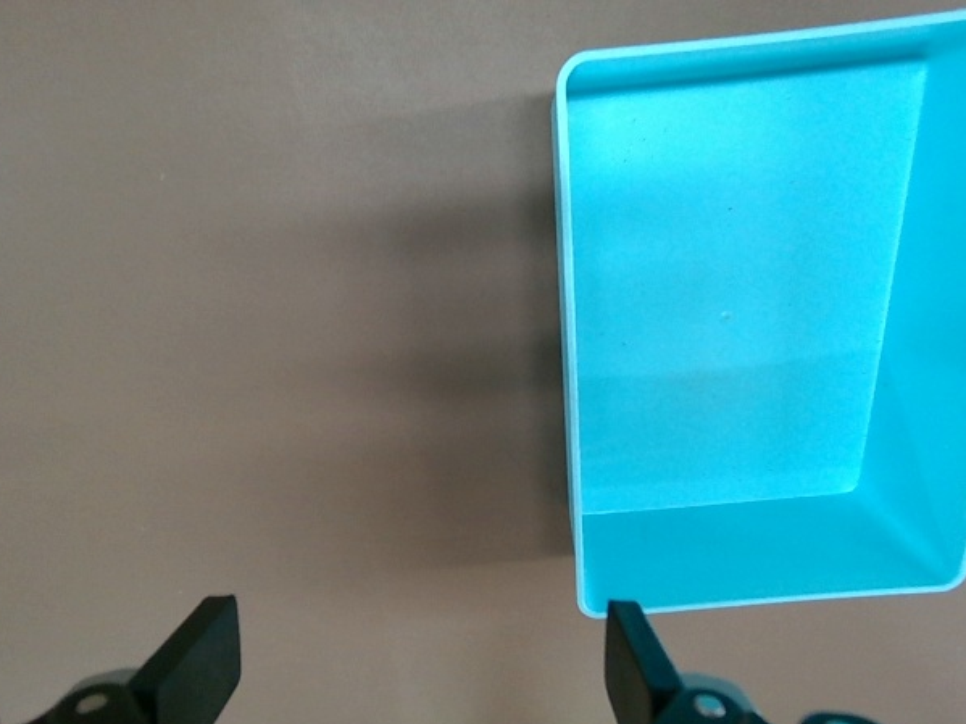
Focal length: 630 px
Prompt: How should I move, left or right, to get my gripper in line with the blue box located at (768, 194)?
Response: right

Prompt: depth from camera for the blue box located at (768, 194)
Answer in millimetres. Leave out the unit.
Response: 391

